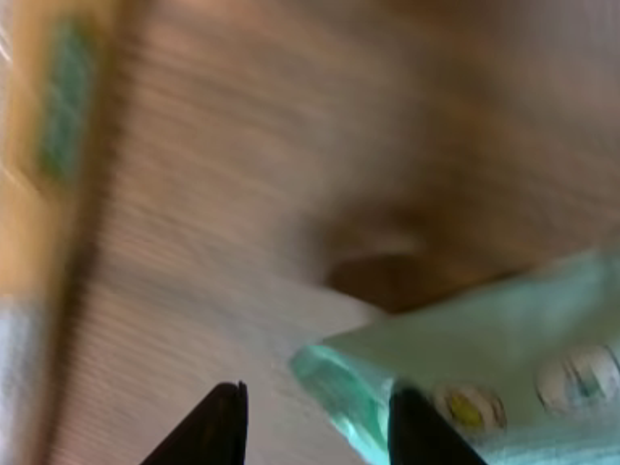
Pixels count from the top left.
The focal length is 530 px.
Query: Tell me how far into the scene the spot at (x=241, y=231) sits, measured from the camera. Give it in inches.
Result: 4.6
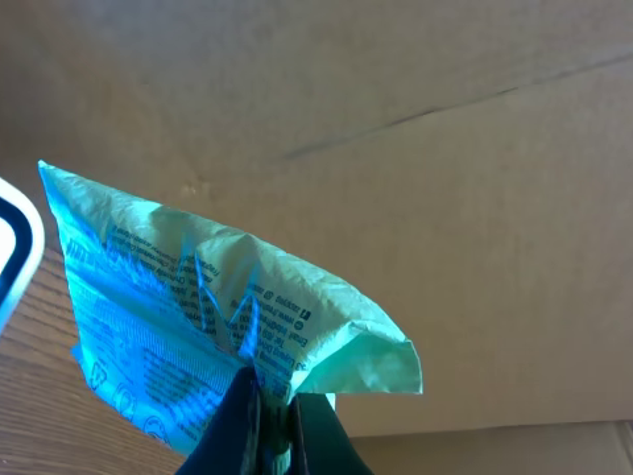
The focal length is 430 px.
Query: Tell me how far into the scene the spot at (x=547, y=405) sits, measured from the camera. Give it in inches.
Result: 24.1
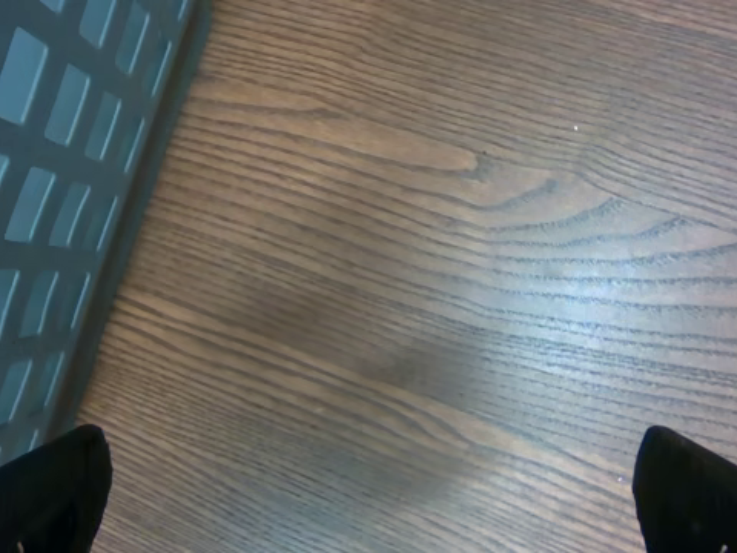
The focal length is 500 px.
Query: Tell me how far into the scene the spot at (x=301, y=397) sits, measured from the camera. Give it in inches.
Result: 10.0
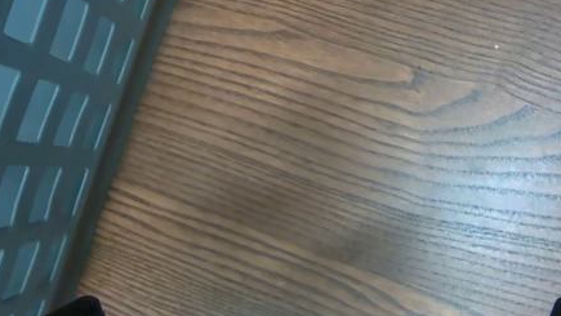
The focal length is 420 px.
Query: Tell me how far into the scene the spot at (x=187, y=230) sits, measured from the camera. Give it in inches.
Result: 10.4
